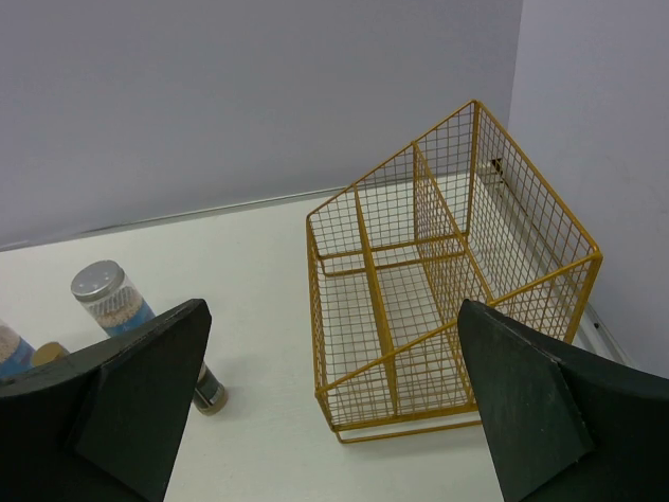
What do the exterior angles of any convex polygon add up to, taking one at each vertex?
They add up to 360 degrees.
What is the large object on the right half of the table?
A gold wire basket with dividers
Please estimate how far the spot at pixel (34, 285) lies from the spot at (210, 392). I need it in metres. No need to be exact. Use a full sentence.
Measured in 3D, the distance from the spot at pixel (34, 285) to the spot at (210, 392) is 0.47 meters.
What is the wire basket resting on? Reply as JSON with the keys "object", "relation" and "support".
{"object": "wire basket", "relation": "on", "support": "white table"}
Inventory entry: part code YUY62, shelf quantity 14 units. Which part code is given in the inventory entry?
YUY62
Report the point-to-point distance between the spot at pixel (425, 424) and the spot at pixel (268, 478). I need it in metres. No need to be exact. Use a full sentence.
Measured point to point, the spot at pixel (425, 424) and the spot at pixel (268, 478) are 0.17 meters apart.
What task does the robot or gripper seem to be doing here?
Probably sorting containers into a rack
